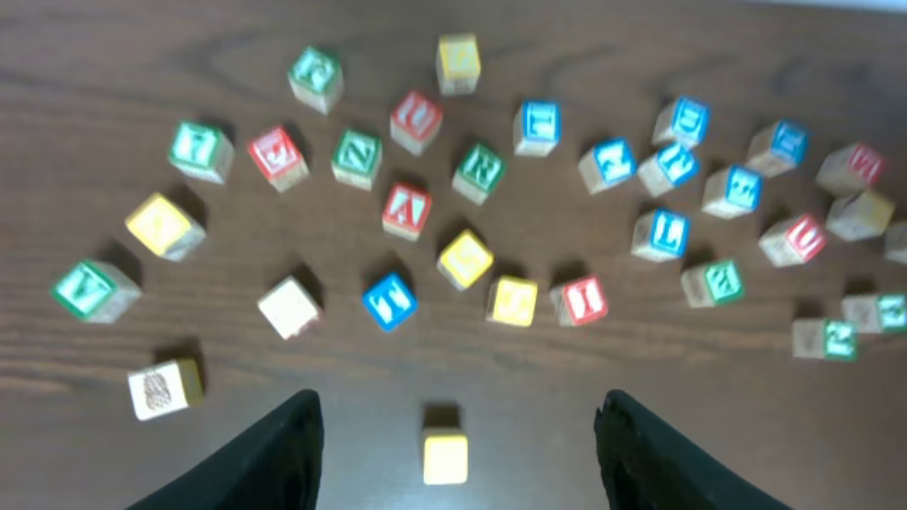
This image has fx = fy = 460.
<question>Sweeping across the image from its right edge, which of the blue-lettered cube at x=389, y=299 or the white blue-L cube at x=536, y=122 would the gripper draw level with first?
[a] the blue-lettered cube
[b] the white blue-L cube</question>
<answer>b</answer>
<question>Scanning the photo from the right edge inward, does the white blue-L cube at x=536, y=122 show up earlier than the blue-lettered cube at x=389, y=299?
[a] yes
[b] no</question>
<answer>a</answer>
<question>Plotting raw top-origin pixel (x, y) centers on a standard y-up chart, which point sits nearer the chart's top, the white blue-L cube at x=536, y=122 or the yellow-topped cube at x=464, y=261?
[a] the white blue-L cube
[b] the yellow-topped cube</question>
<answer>b</answer>
